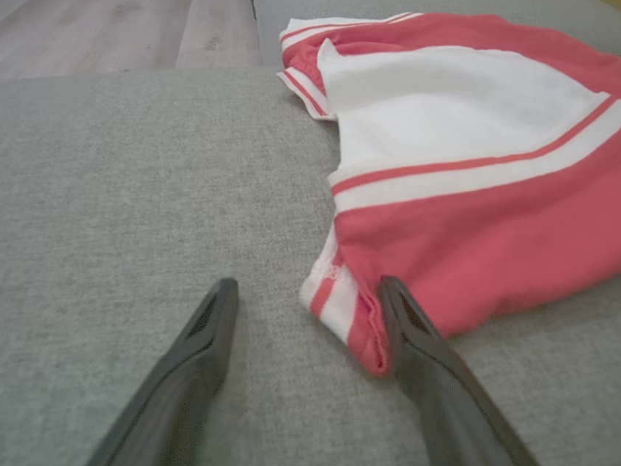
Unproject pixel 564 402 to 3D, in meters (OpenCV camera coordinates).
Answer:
(0.064, 0.042, 0.085)

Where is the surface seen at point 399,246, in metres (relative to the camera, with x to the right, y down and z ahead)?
(0.027, 0.004, 0.109)

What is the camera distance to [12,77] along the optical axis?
3.399 feet

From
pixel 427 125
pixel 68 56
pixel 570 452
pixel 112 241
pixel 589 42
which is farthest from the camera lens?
pixel 68 56

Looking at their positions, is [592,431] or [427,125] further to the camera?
[427,125]

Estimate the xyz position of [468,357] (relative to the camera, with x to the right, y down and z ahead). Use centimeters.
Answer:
(4.2, 3.3, 9.2)

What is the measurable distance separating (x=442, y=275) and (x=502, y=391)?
0.035 meters

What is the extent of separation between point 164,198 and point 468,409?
115 millimetres

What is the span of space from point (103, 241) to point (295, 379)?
7.7 cm

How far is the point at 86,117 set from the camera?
0.176m

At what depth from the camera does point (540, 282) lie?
102 mm

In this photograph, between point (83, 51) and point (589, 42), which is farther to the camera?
point (83, 51)

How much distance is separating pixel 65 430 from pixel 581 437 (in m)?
0.120

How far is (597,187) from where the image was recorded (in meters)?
0.129

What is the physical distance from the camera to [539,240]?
0.113 meters

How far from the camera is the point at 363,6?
1.475ft

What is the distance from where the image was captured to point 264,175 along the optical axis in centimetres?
14.3

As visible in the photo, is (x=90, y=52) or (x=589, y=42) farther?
(x=90, y=52)

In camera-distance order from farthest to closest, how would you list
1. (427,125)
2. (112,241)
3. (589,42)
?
(589,42)
(427,125)
(112,241)

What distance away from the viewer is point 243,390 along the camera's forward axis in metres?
0.083

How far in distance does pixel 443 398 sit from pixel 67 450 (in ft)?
0.264

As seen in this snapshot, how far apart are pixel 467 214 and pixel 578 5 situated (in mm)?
610

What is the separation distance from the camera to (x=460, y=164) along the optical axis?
12.7 cm
